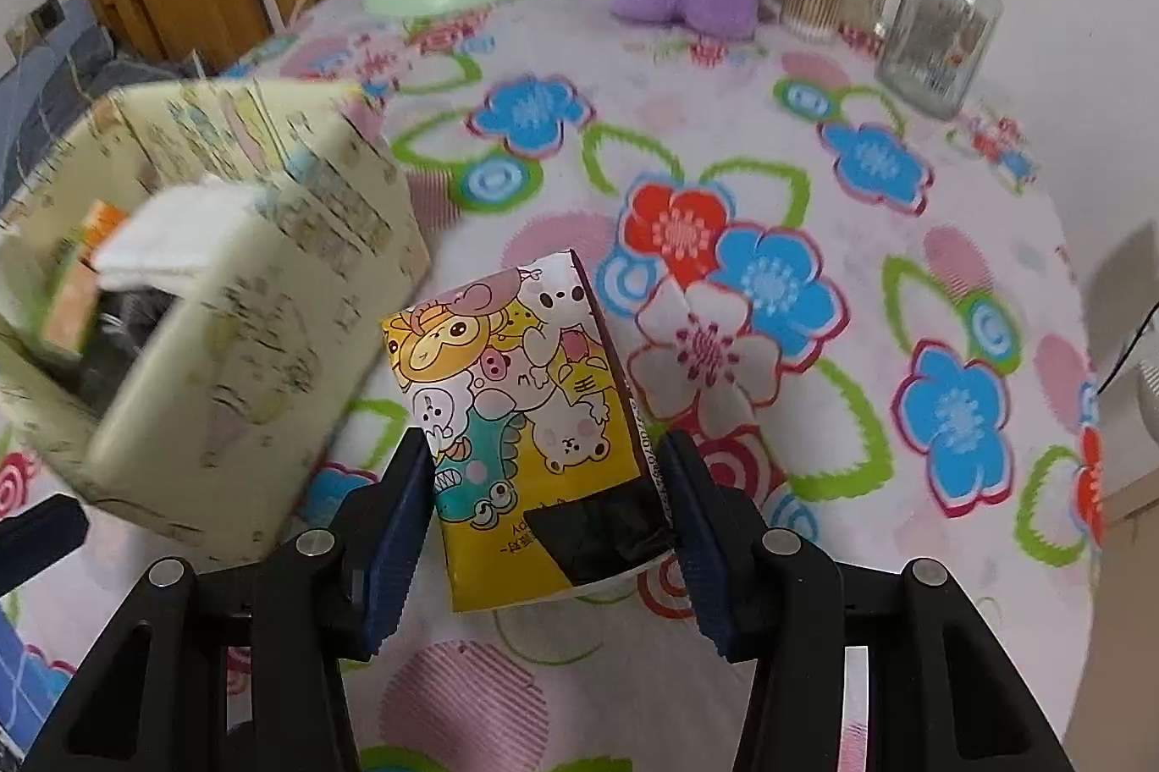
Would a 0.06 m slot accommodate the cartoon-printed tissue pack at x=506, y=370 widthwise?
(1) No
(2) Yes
2
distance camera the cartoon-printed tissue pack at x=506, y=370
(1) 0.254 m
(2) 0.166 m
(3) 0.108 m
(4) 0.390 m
3
